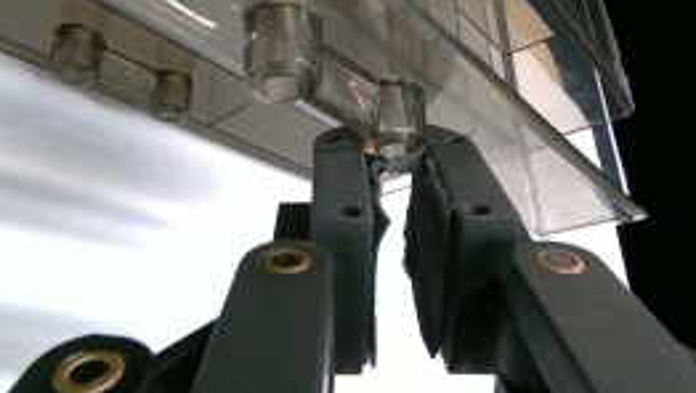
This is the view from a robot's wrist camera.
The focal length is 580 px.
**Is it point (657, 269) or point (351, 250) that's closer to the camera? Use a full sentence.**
For point (657, 269) versus point (351, 250), closer to the camera is point (351, 250).

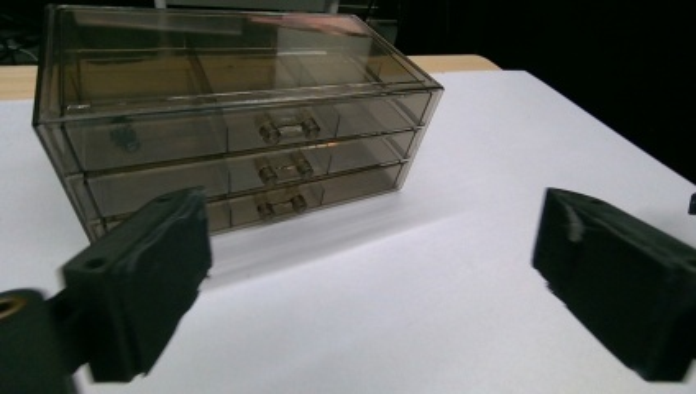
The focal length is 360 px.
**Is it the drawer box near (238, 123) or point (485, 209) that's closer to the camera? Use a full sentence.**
For the drawer box near (238, 123) versus point (485, 209), closer to the camera is the drawer box near (238, 123).

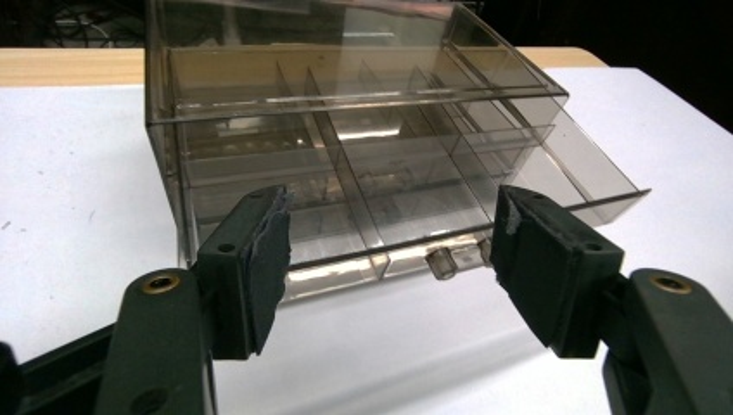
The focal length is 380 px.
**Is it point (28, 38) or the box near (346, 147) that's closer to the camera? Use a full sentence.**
For point (28, 38) versus the box near (346, 147), closer to the camera is the box near (346, 147).

